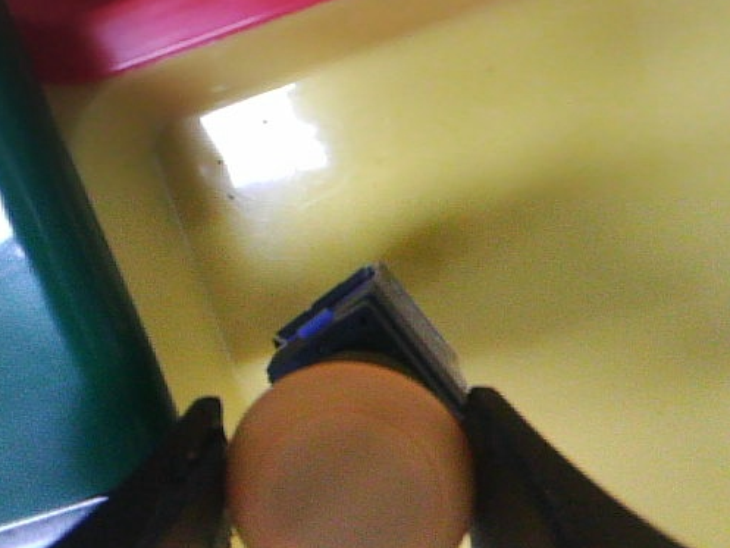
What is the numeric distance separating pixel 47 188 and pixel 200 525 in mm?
80

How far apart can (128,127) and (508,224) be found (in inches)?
4.13

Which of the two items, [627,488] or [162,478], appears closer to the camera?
[162,478]

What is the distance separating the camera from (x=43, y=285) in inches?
5.47

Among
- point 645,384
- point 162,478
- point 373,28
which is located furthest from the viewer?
point 645,384

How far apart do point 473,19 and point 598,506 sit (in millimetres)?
142

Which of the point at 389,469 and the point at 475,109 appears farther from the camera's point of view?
the point at 475,109

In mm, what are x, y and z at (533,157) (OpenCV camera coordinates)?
(46, -32, 197)

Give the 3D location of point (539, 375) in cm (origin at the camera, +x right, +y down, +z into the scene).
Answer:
(5.0, 2.9, 21.0)

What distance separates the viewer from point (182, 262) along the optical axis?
200 mm

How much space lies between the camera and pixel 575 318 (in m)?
0.21

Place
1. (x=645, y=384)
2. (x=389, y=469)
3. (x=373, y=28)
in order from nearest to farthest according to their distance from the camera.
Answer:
(x=389, y=469), (x=373, y=28), (x=645, y=384)

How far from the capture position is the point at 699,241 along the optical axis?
0.658ft

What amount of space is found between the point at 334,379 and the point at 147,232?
0.09 m

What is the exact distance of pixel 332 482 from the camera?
0.11m

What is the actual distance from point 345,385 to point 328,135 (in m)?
0.10

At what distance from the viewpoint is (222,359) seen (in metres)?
0.21

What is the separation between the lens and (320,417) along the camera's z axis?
0.360ft

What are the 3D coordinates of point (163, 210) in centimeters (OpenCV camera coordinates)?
(-5.5, -1.7, 19.6)

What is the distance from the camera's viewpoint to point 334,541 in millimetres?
110

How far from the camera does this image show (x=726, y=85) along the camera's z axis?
19.1 centimetres

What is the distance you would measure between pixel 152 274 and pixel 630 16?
140 mm

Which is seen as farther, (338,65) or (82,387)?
(338,65)
